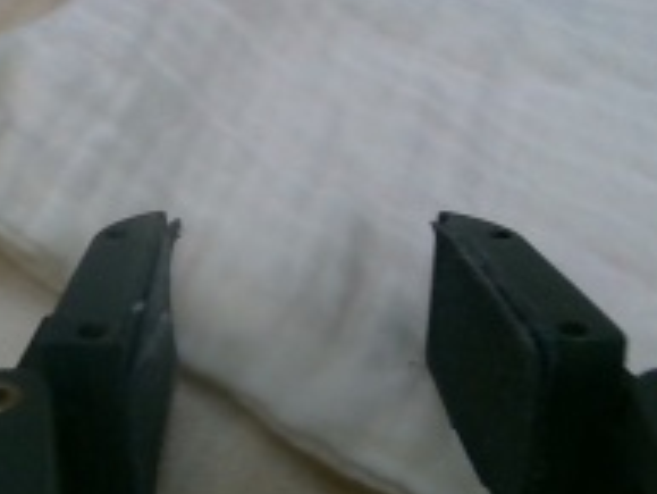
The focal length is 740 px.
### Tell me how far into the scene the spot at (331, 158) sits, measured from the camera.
Estimated at 5.0in.

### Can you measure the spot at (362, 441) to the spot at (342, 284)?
Around 0.9in.

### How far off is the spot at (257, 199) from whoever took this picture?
The depth is 4.7in.

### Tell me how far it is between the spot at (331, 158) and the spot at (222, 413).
Estimated: 1.8in.

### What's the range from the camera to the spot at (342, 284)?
I'd estimate 4.5in.

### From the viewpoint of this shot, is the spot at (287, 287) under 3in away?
no

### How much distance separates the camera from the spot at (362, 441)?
Approximately 4.3in.

